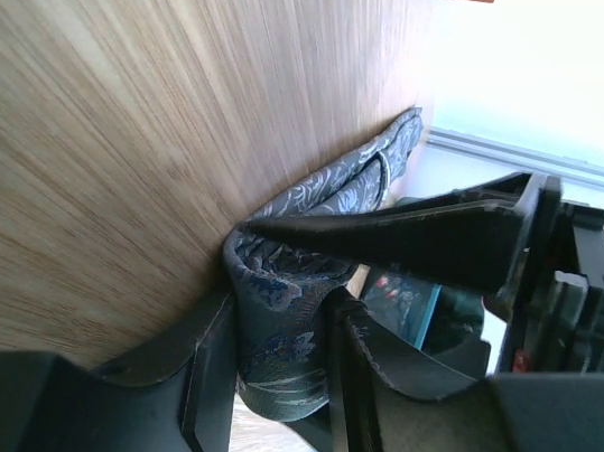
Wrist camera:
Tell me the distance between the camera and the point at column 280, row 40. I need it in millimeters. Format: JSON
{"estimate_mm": 129}

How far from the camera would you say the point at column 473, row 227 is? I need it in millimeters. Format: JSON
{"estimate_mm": 108}

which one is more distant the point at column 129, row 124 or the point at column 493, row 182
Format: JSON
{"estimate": "point at column 493, row 182"}

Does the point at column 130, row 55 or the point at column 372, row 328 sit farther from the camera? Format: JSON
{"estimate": "point at column 372, row 328"}

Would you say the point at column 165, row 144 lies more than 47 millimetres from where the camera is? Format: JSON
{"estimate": true}

